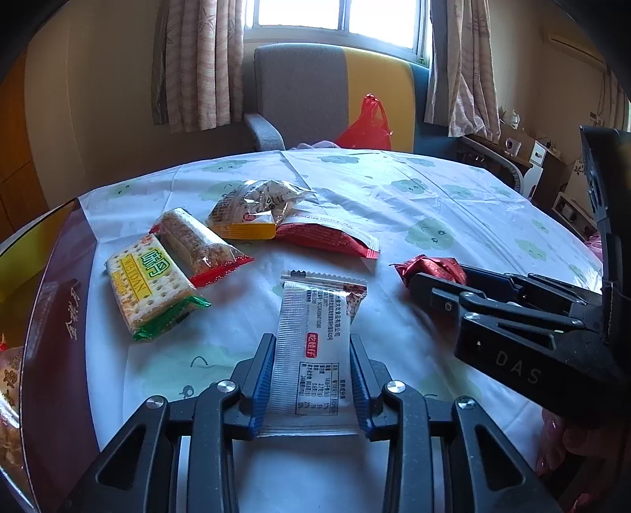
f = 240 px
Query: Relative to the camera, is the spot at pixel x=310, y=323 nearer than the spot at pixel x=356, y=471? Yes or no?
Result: no
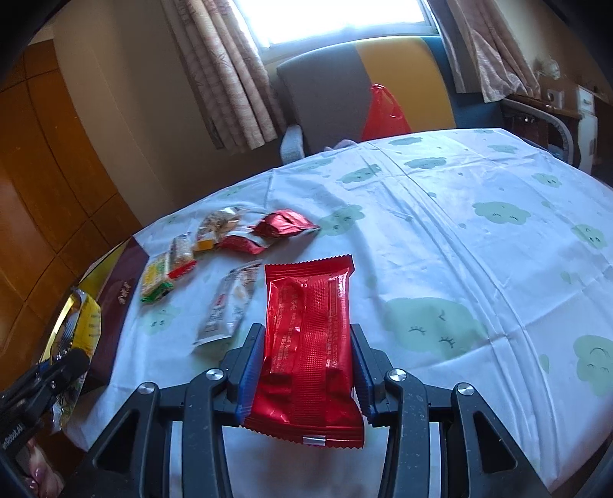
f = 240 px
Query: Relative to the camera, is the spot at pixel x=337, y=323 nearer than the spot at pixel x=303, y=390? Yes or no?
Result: no
